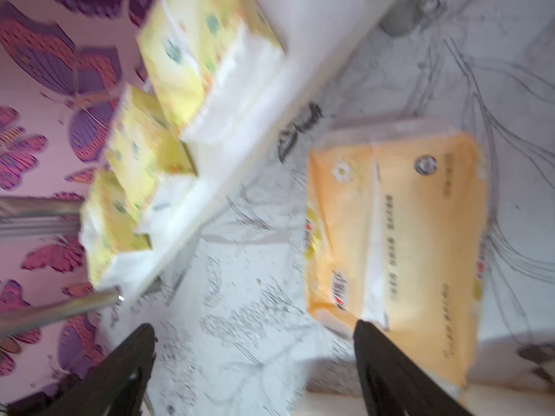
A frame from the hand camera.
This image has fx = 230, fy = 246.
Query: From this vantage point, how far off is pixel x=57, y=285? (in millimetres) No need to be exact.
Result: 644
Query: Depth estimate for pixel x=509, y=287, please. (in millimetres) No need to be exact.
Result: 150
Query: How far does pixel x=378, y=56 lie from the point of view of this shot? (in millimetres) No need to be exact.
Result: 191
